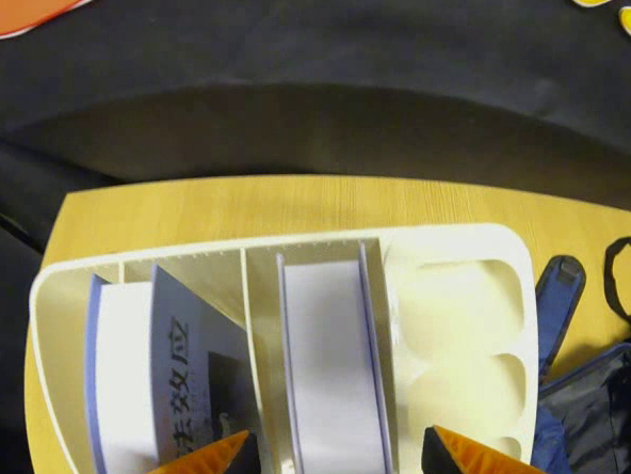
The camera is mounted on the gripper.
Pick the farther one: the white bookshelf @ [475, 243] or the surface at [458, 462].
white bookshelf @ [475, 243]

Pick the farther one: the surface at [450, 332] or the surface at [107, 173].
surface at [107, 173]

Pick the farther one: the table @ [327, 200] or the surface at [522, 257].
table @ [327, 200]

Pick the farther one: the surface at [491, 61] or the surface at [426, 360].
surface at [491, 61]

